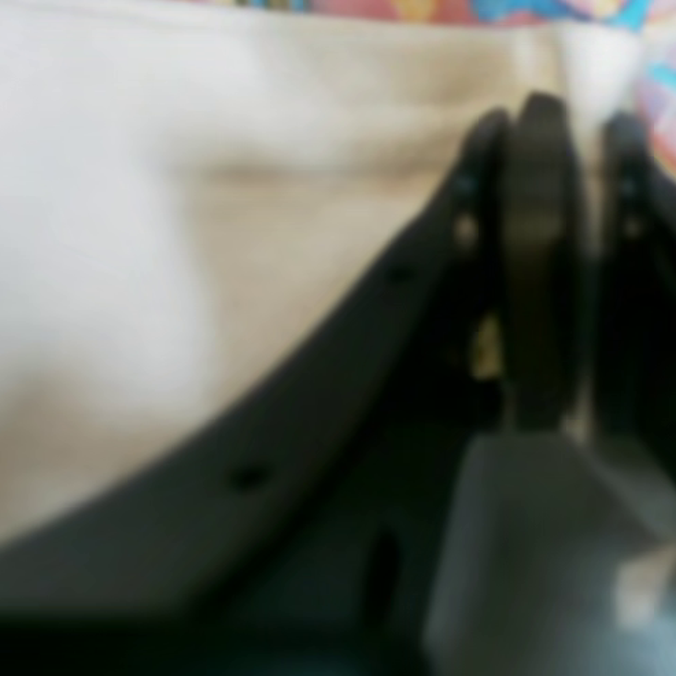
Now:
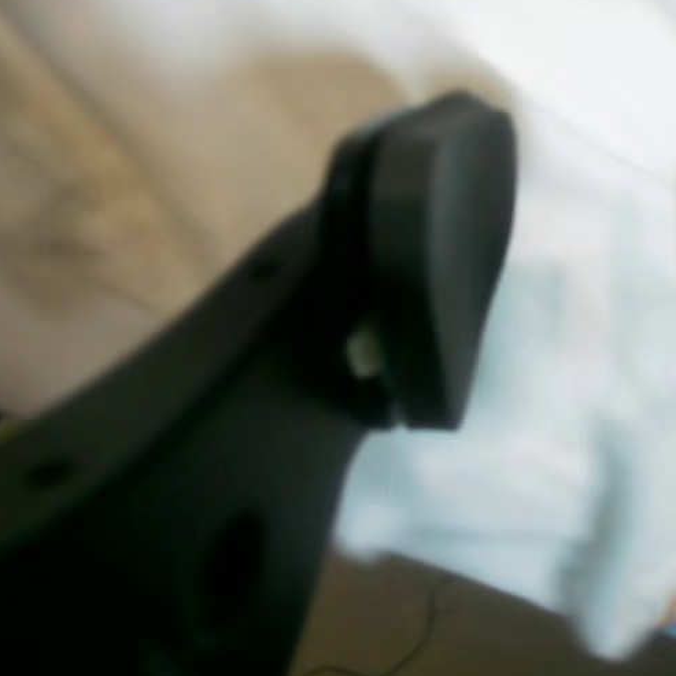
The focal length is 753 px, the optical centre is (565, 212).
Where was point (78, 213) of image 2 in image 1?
out of view
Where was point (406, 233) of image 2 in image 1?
moved
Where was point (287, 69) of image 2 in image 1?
out of view
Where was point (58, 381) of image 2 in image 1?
out of view
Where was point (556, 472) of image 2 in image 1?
out of view
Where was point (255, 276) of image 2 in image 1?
on the gripper
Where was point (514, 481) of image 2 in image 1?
out of view
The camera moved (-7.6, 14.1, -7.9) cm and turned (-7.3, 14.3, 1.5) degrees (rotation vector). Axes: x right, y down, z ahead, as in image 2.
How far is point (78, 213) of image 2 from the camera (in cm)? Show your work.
In image 1: out of view, so can't triangulate
Depth ≈ 15.8 cm
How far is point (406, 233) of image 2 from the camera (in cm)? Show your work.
In image 1: it moved, so can't triangulate
Depth ≈ 8.6 cm
